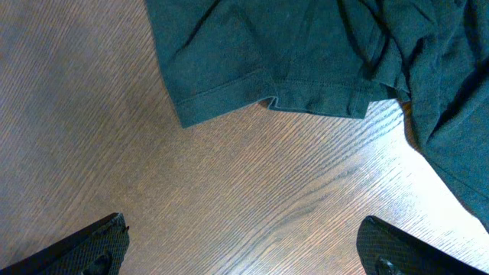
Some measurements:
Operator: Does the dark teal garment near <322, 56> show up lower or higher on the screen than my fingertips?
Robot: Higher.
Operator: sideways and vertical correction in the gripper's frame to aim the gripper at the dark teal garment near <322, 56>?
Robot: 63 mm right, then 47 mm up.
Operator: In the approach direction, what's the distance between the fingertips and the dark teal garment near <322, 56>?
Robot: 134 mm.
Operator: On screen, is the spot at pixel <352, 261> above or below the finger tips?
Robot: Below.
